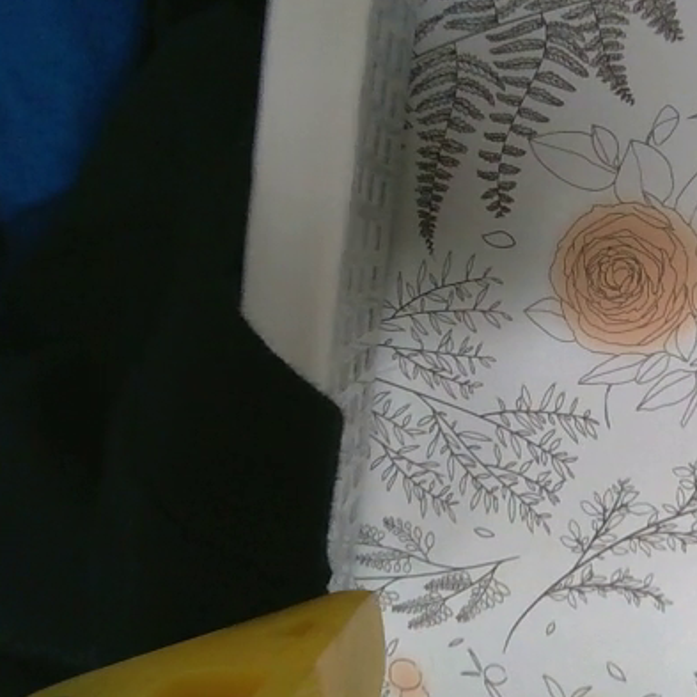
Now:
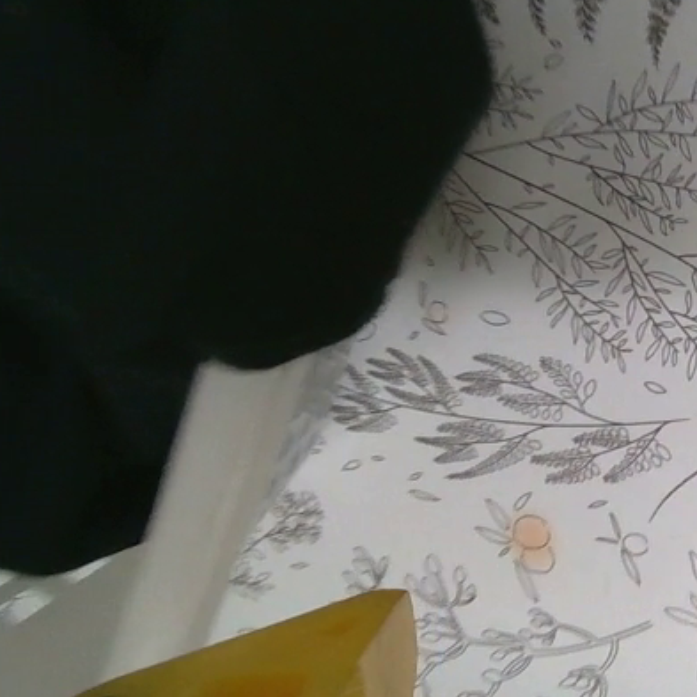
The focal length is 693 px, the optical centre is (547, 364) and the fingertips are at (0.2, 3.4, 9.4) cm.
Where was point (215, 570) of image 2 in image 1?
out of view
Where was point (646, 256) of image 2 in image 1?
[454, 418]
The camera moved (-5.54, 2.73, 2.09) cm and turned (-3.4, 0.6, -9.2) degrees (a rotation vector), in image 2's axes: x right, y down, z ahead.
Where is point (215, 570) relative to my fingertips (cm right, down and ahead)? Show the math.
In image 1: out of view, so can't triangulate
Depth ≈ 9.8 cm
Right of the camera = (x − centre x) × depth / focal length = (215 − 547) × 9.8 / 693 = -4.7 cm
Down from the camera = (y − centre y) × depth / focal length = (570 − 364) × 9.8 / 693 = 2.9 cm
From the fingertips = (right, down, depth) − fingertips = (-4.7, 2.9, 9.8) − (0.2, 3.4, 9.4) = (-4.9, -0.5, 0.4) cm
Would closing now pinch that exact spot? maybe
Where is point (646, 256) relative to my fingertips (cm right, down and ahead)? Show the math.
In image 1: (454, 418)
Lens distortion: small
Corrected for the turn = (454, 418) rotated by (3.4, -0.6, 9.2) degrees = (443, 361)
Disparity in x = 443 − 646 = -203 px
Pixels from centre = 443 − 547 = -104 px
Depth = (focal length × move right − pixels from centre × move ahead) / disparity = (693 × (-5.54) − (-104) × 2.09) / (-203) = (-3839.22 − (-217.36)) / (-203) = -3621.86 / (-203) = 17.8 cm
Right of the camera = (x − centre x) × depth / focal length = (646 − 547) × 17.8 / 693 = 2.5 cm
Down from the camera = (y − centre y) × depth / focal length = (256 − 364) × 17.8 / 693 = -2.8 cm
From the fingertips = (right, down, depth) − fingertips = (2.5, -2.8, 17.8) − (0.2, 3.4, 9.4) = (2.3, -6.2, 8.4) cm
Would closing now pinch that exact spot? no
